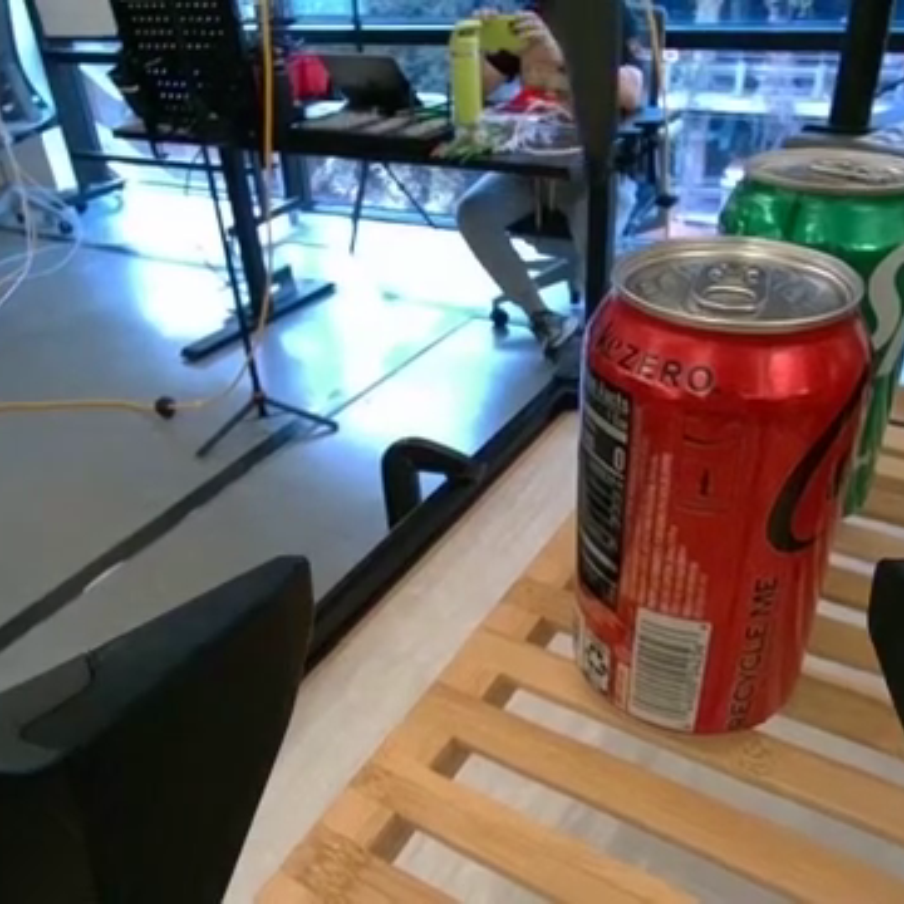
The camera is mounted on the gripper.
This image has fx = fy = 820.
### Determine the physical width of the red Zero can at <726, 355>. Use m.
0.06 m

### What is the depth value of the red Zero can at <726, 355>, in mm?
173 mm

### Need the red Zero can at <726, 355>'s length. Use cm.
13 cm

